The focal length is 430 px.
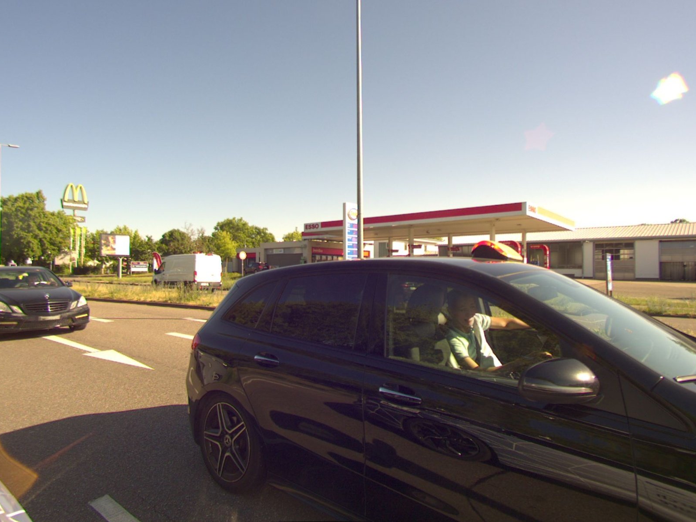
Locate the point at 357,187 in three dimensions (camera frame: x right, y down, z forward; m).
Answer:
(0.25, -1.89, 11.47)

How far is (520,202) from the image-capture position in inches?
1310

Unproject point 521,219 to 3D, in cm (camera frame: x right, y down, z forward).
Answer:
(1418, -334, 3638)

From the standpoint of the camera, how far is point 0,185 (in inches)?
1194

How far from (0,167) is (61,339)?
30.5 meters

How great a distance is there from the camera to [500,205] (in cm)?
3412

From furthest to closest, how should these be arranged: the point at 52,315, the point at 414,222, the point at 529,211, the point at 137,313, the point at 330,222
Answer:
the point at 330,222
the point at 414,222
the point at 529,211
the point at 137,313
the point at 52,315

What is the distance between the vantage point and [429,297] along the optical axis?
3.13 m

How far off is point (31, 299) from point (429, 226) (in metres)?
36.0

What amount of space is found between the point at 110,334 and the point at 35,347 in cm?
162

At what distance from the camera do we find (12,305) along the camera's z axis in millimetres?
8424

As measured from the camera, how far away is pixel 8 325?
28.2 ft

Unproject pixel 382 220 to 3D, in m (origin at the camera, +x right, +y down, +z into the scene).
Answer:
(3.23, -3.71, 41.02)

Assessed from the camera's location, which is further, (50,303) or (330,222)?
(330,222)

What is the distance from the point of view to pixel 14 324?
27.7ft

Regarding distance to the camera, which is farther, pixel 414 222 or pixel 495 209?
pixel 414 222

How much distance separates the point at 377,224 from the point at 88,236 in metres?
60.3

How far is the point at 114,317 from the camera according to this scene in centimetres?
1227

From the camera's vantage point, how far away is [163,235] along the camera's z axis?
72.0 meters

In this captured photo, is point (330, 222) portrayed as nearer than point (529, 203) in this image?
No

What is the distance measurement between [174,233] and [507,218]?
56222mm

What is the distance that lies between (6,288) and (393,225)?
3335 centimetres

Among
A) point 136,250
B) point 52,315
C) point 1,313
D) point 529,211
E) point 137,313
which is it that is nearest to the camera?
point 1,313
